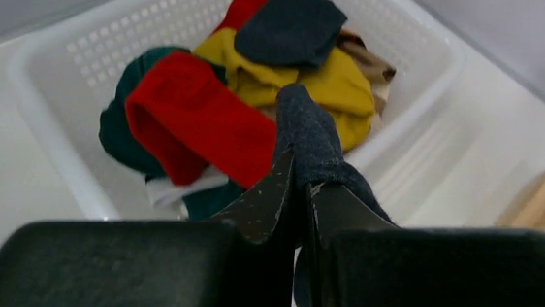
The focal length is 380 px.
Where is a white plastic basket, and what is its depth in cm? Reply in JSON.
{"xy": [65, 72], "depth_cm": 34.0}
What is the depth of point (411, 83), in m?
0.416
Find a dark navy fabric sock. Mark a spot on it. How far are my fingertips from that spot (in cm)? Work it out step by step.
Where the fingertips would meet: pixel (300, 151), depth: about 14.9 cm
Dark navy fabric sock: pixel (294, 30), depth: about 36.3 cm
Ahead = object depth - fingertip depth = 36.3 - 14.9 = 21.4 cm
Right of the fingertips: about -1.1 cm
Down from the fingertips: about -8.6 cm
Distance = sqrt(ahead^2 + right^2 + down^2) = sqrt(21.4^2 + (-1.1)^2 + (-8.6)^2) = 23.1 cm
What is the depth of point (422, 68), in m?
0.406
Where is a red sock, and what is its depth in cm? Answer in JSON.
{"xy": [186, 118], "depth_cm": 27.1}
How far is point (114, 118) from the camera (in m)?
0.330
